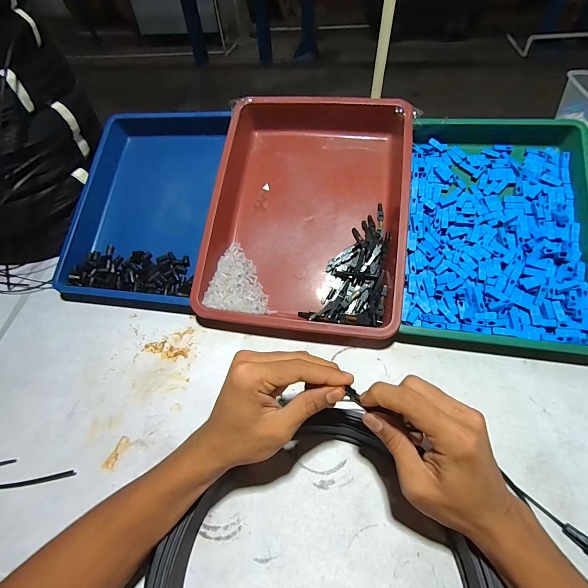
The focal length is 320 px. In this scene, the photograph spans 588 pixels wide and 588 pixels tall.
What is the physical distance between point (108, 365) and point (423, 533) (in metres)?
0.39

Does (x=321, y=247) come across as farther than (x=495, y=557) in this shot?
Yes

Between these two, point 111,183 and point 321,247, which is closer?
point 321,247

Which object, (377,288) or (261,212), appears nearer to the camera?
(377,288)

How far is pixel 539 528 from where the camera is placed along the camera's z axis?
0.23m

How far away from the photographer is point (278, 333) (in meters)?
0.43

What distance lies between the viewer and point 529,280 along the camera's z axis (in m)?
0.39

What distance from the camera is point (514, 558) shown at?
212 millimetres

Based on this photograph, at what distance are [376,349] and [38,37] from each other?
2.034ft

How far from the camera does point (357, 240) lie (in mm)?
455

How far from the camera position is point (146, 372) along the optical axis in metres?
0.40

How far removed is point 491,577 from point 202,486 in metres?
0.22

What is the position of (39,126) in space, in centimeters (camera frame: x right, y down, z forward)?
(-35.5, -23.3, 44.3)

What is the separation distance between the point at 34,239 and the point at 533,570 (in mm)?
707

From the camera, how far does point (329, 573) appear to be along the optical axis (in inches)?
10.54

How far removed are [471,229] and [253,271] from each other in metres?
0.31

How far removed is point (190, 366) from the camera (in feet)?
1.32

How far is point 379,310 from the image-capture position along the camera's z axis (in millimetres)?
405

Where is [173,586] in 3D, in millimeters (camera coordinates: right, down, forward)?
(-94, 228, 248)

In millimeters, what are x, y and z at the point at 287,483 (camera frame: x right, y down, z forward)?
(-6, 187, 314)

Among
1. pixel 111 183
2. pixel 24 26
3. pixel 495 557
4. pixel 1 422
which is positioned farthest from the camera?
pixel 111 183

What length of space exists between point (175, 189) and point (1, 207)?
0.23m

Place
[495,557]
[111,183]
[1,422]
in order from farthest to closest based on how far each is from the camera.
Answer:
[111,183] > [1,422] > [495,557]
